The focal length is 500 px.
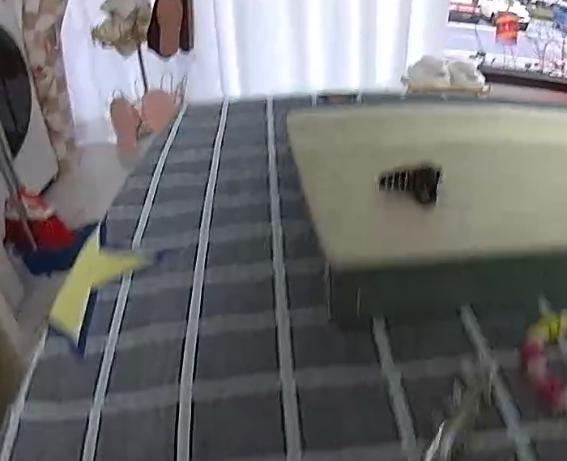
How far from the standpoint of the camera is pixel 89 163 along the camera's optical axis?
6.175ft

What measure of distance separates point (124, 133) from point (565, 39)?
71.85 inches

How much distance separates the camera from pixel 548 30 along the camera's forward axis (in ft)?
6.01

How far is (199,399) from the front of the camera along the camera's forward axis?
0.20 m

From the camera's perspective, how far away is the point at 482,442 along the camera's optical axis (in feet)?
0.54

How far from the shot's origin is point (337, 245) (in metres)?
0.27

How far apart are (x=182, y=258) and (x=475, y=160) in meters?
0.22

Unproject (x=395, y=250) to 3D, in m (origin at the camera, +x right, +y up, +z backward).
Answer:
(0.059, -0.010, -0.262)

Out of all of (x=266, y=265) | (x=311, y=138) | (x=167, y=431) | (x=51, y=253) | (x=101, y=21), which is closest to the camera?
(x=167, y=431)

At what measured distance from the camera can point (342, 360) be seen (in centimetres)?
20.5

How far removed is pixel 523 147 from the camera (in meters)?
0.38

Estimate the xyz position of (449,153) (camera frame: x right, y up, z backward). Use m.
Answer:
(0.122, 0.063, -0.366)

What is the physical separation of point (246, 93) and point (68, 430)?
184.8cm

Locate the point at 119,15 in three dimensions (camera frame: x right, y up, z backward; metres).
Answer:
(-0.582, 0.793, -1.604)

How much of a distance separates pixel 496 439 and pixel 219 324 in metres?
0.14

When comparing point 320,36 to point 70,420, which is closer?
point 70,420

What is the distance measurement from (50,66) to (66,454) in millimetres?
1790

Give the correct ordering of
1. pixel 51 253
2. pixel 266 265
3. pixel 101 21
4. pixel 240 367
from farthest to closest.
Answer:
pixel 101 21, pixel 51 253, pixel 266 265, pixel 240 367

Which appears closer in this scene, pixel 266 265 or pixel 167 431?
pixel 167 431

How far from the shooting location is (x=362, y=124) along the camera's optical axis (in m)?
0.38

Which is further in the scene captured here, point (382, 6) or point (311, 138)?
point (382, 6)

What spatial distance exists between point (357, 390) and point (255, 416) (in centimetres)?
4.2

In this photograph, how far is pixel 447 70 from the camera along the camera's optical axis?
168.7 cm
